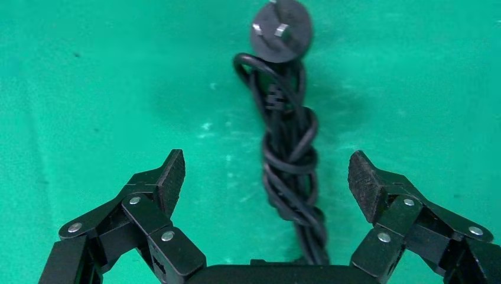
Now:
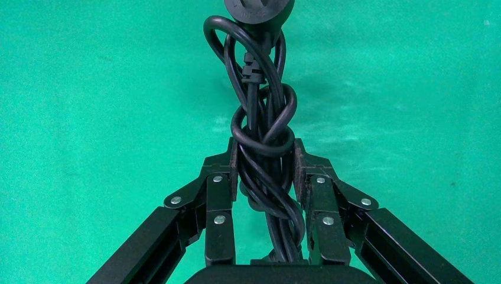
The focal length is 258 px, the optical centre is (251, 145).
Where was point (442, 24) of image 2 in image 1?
[450, 23]
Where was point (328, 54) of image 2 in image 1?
[326, 54]
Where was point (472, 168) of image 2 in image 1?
[478, 179]
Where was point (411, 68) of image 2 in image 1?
[416, 71]
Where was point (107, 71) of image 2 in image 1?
[79, 70]
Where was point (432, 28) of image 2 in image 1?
[439, 27]
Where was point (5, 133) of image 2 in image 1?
out of view
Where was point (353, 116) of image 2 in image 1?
[352, 123]
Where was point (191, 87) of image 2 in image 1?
[174, 89]
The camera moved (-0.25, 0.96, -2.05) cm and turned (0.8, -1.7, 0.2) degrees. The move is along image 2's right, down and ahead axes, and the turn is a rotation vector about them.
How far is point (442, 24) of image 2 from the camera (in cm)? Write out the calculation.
Same point in image 1: (450, 23)
Lens distortion: small
Corrected for the turn = (450, 23) rotated by (-0.8, 1.7, -0.2) degrees = (461, 24)
Shift in x = 461 - 442 = 19 px
Pixels from centre = 461 - 251 = 210 px
Depth = (focal length · move right - pixels from centre · move ahead) / shift = (258 · (-0.25) - 210 · (-2.05)) / 19 = (-64.5 - (-430.5)) / 19 = 366 / 19 = 19.3 cm
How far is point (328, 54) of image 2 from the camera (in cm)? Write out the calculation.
Same point in image 1: (326, 54)
Lens distortion: small
Corrected for the turn = (326, 54) rotated by (-0.8, 1.7, -0.2) degrees = (334, 57)
Shift in x = 334 - 328 = 6 px, too small to triangulate
Depth ≈ 20.6 cm
